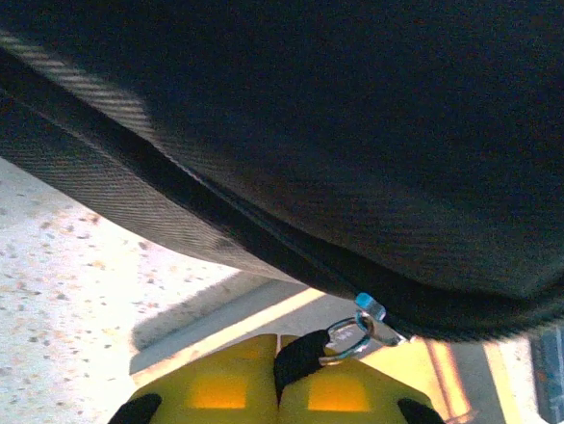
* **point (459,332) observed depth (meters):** 0.074
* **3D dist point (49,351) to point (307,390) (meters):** 0.121
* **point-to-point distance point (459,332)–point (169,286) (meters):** 0.108
